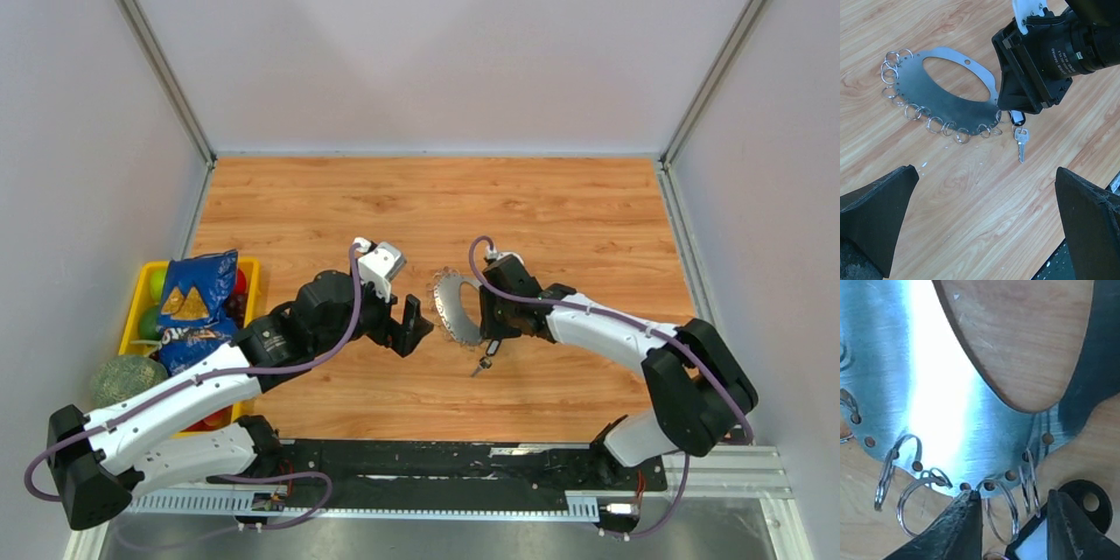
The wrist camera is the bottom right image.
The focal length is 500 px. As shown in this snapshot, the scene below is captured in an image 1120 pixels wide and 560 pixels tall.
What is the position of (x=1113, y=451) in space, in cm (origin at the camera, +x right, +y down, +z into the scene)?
(4.4, 1.0, 16.1)

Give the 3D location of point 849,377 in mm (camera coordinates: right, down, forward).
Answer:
(-45, -15, 177)

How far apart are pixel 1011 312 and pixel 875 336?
4.7 cm

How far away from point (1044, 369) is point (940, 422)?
0.134 feet

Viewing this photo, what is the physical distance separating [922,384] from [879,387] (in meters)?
0.02

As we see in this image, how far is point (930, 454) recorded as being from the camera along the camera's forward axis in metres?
0.18

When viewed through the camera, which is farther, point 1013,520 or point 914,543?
point 1013,520

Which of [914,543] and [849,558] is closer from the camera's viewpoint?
[914,543]

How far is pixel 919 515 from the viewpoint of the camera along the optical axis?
0.19 meters

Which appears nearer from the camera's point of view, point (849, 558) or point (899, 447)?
point (899, 447)

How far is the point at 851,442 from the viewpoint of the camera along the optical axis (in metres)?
0.19

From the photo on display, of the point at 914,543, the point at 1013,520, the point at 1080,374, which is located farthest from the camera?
the point at 1013,520

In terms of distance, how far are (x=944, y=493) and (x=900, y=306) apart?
68 millimetres

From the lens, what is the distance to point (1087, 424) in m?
0.16

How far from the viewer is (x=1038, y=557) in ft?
0.56

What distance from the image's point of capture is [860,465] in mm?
190

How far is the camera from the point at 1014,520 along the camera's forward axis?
17.8 cm

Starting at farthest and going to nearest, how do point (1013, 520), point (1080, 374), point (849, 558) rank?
point (849, 558), point (1013, 520), point (1080, 374)

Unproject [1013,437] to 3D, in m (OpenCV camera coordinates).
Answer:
(0.012, 0.006, 0.168)

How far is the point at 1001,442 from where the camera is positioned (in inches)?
6.70

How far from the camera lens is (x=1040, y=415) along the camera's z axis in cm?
16.3

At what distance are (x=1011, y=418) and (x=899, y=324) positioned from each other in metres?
0.05
